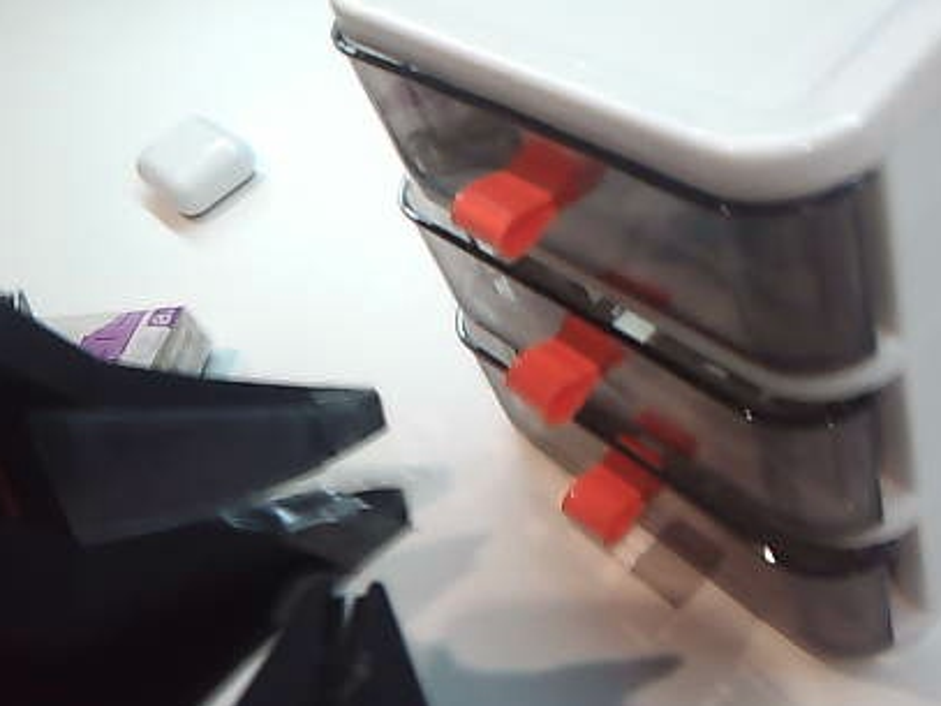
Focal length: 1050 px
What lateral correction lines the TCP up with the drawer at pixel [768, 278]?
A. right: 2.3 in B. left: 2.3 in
A.
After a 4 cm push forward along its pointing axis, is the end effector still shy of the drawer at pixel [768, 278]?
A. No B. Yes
B.
